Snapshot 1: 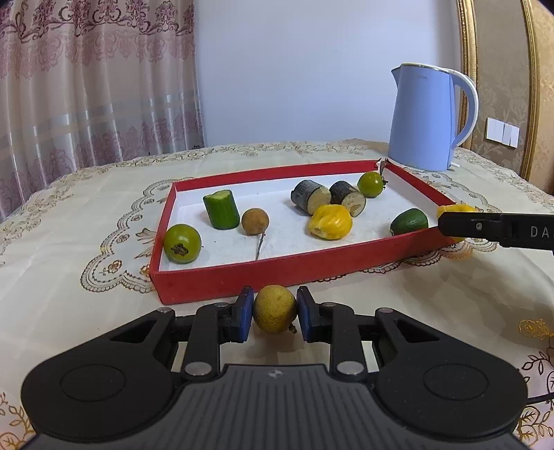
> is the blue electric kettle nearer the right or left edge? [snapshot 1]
right
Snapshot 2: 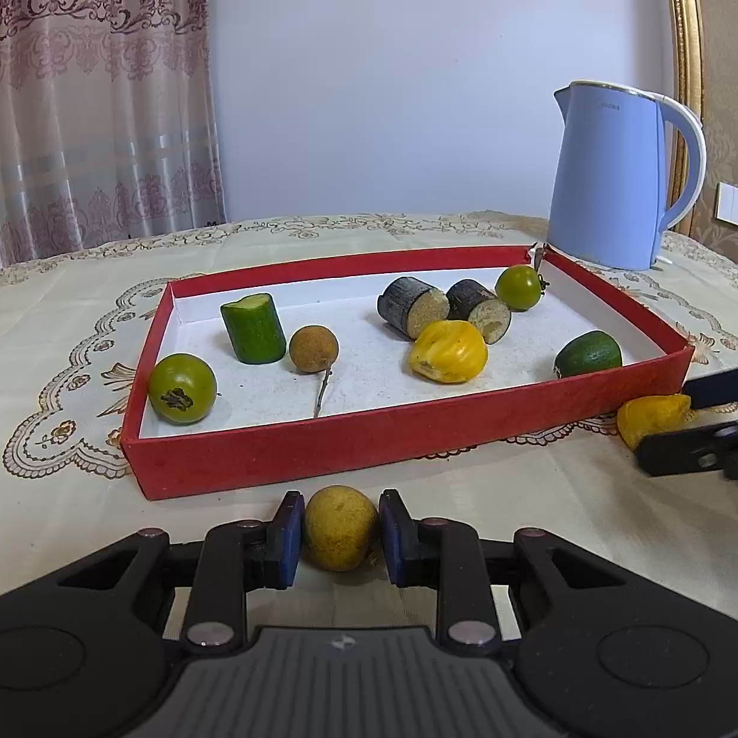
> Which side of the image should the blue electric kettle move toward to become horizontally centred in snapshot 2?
left
